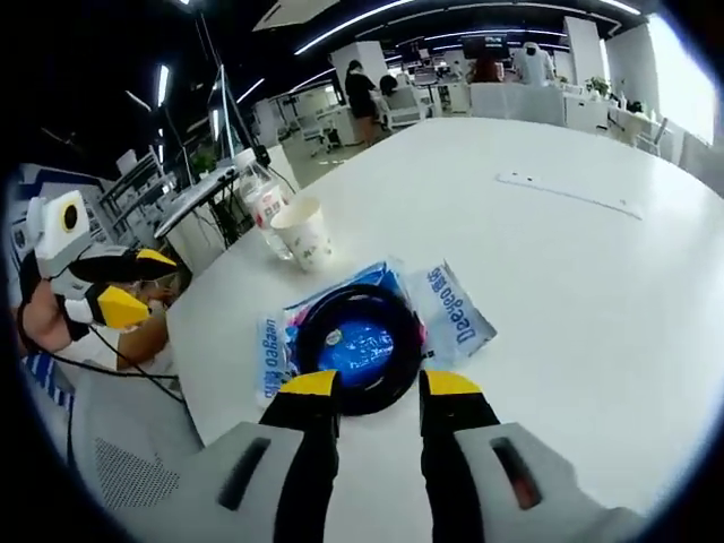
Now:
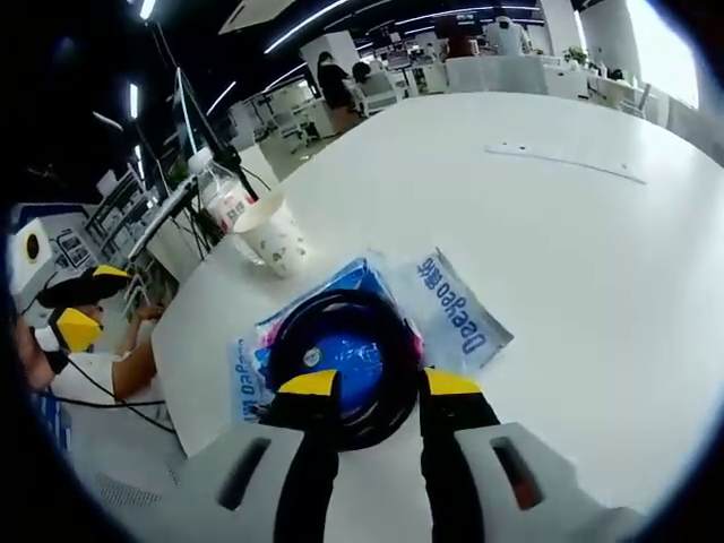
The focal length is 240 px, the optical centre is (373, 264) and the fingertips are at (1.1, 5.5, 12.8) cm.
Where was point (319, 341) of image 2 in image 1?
[342, 324]
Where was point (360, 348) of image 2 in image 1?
[375, 333]
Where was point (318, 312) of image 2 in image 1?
[342, 302]
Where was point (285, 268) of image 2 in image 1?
[312, 264]
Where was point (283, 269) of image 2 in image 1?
[310, 265]
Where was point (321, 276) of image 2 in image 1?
[344, 275]
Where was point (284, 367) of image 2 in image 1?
[308, 346]
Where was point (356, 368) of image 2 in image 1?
[370, 349]
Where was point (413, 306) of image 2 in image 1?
[421, 302]
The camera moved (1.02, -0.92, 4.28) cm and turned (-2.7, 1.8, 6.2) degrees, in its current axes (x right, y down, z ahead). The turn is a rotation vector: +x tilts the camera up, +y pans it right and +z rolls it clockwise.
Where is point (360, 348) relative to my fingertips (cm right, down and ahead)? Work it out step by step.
Same point in image 1: (375, 333)
Lens distortion: too large to triangulate
Depth ≈ 15.7 cm
Right of the camera ≈ -0.9 cm
Down from the camera ≈ 5.8 cm
Offset = (right, down, depth) − fingertips = (-0.9, 5.8, 15.7) − (1.1, 5.5, 12.8) = (-2.0, 0.3, 2.9) cm
Between the fingers? no
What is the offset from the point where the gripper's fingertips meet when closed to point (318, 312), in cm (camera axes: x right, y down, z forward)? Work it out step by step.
Same point in image 1: (342, 302)
Lens distortion: too large to triangulate
Depth ≈ 16.8 cm
Right of the camera ≈ -4.0 cm
Down from the camera ≈ 3.5 cm
Offset = (right, down, depth) − fingertips = (-4.0, 3.5, 16.8) − (1.1, 5.5, 12.8) = (-5.1, -2.0, 4.0) cm
Between the fingers? no
